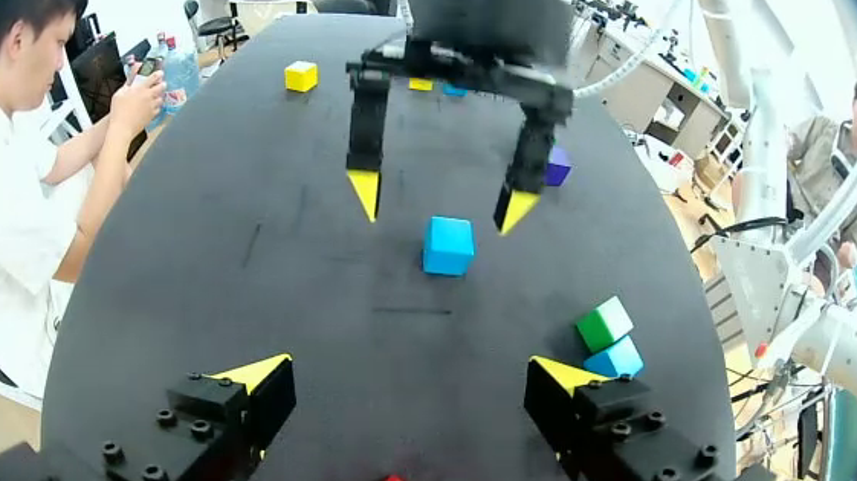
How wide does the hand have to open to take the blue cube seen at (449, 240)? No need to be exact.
3 centimetres

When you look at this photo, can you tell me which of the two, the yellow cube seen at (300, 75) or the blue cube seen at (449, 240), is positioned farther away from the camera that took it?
the yellow cube

